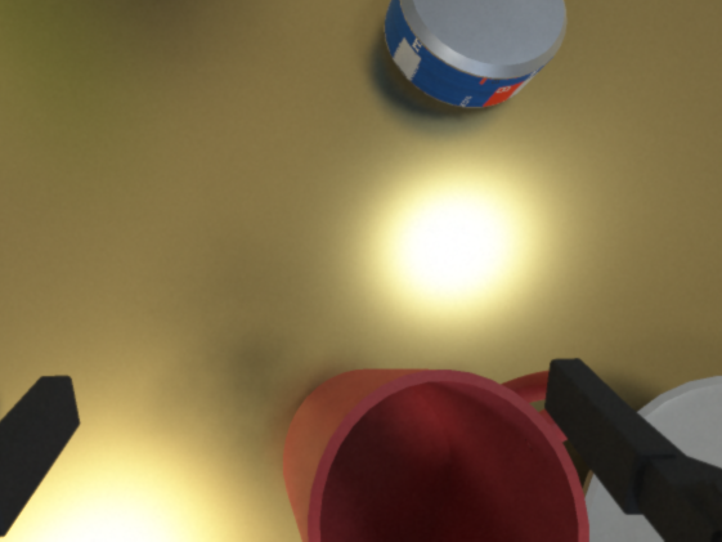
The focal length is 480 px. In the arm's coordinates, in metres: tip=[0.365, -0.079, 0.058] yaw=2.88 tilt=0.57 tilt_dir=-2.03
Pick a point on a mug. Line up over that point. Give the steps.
Mug: pixel (431, 461)
Where the gripper would land: (282, 380)
Offset right in the image: about 0.062 m
Offset up in the image: about -0.034 m
Image right, in the arm's axes = (cos(yaw), sin(yaw)) = (cos(2.88), sin(2.88)) = (-0.966, 0.259)
Image up, in the arm's axes = (-sin(yaw), cos(yaw)) = (-0.259, -0.966)
Move = offset right * image right + offset up * image up = 0.062 * (-0.966, 0.259) + (-0.034) * (-0.259, -0.966) = (-0.051, 0.049) m
Goal = tip + move = (0.365, -0.079) + (-0.051, 0.049) = (0.314, -0.030) m
Length of the move = sqrt((-0.051)^2 + 0.049^2) = 0.071 m
Lined up before moving (within 0.02 m)? 0.071 >= 0.02, so no
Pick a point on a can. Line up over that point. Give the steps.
Can: pixel (474, 18)
Where the gripper would land: (282, 380)
Offset right in the image: about 0.090 m
Offset up in the image: about 0.160 m
Image right, in the arm's axes = (cos(yaw), sin(yaw)) = (cos(2.88), sin(2.88)) = (-0.966, 0.259)
Image up, in the arm's axes = (-sin(yaw), cos(yaw)) = (-0.259, -0.966)
Move = offset right * image right + offset up * image up = 0.090 * (-0.966, 0.259) + 0.160 * (-0.259, -0.966) = (-0.128, -0.131) m
Goal = tip + move = (0.365, -0.079) + (-0.128, -0.131) = (0.237, -0.210) m
Length of the move = sqrt((-0.128)^2 + (-0.131)^2) = 0.183 m
Lined up before moving (within 0.02 m)? 0.183 >= 0.02, so no
